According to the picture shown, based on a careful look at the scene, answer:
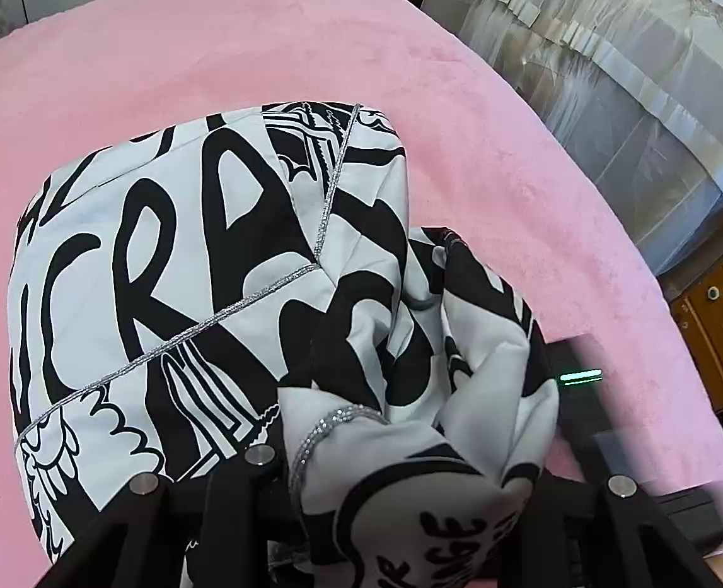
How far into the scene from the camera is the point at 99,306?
193 millimetres

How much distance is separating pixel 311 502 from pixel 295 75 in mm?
487

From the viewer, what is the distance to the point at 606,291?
0.299 meters

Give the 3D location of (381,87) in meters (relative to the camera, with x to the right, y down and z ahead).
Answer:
(0.023, -0.252, 0.429)

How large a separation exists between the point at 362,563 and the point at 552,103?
1.208 metres

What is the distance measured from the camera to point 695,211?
0.699 meters

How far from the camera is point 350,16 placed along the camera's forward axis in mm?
576

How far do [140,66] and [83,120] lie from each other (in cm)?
14.3

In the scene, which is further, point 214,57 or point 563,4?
point 563,4

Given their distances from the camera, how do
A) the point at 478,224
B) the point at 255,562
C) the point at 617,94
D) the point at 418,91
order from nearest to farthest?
the point at 255,562 → the point at 478,224 → the point at 418,91 → the point at 617,94

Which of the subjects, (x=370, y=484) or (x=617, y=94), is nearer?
(x=370, y=484)

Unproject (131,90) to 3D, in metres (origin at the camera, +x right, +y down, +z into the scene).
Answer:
(-0.309, -0.266, 0.399)

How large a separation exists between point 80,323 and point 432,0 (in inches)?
72.66

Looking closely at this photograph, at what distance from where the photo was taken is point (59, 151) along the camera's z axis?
0.326 metres

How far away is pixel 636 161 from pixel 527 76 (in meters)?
0.436

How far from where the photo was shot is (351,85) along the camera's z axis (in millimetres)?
425

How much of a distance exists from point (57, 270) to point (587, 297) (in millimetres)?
405

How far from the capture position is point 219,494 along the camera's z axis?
7.1 centimetres

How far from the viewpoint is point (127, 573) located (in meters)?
0.046

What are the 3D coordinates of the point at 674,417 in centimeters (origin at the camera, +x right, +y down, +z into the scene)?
(26.7, 10.9, 24.2)

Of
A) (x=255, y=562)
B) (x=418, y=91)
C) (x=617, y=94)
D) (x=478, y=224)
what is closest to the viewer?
(x=255, y=562)

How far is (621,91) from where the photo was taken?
743 mm
